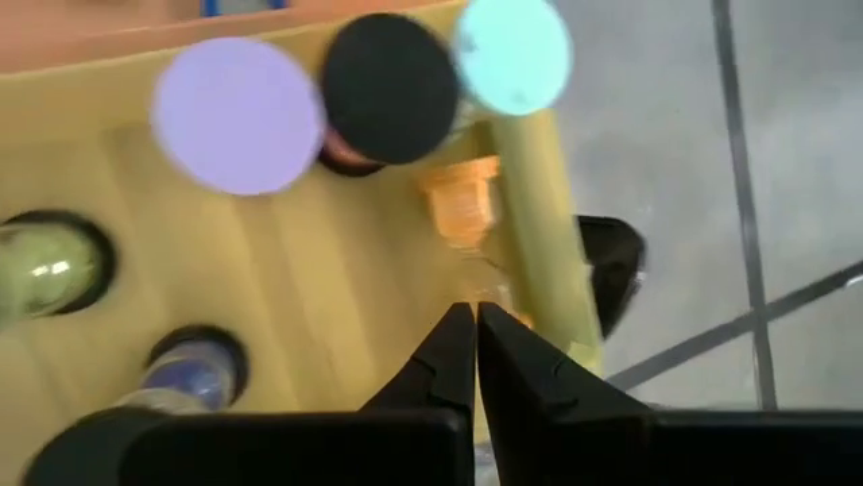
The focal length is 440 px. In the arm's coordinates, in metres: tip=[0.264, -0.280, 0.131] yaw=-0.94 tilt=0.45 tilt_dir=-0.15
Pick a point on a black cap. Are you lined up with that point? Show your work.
Black cap: at (387, 76)
Spot straight below the gripper: (378, 265)
Error right in the picture: about -0.016 m, after correcting for the viewing angle (in raw pixels, the point is right of the landing spot)
Error up in the picture: about 0.069 m
Picture right, in the arm's axes = (cos(yaw), sin(yaw)) = (cos(-0.94), sin(-0.94)) = (0.590, -0.808)
Picture up, in the arm's axes = (-sin(yaw), cos(yaw)) = (0.808, 0.590)
Move = error right * picture right + error up * picture up = -0.016 * (0.590, -0.808) + 0.069 * (0.808, 0.590) = (0.046, 0.054) m
Goal = tip + move = (0.264, -0.280) + (0.046, 0.054) = (0.310, -0.226) m
Distance to move = sqrt(0.046^2 + 0.054^2) = 0.071 m
Lined up (within 0.02 m)? 0.071 >= 0.02, so no
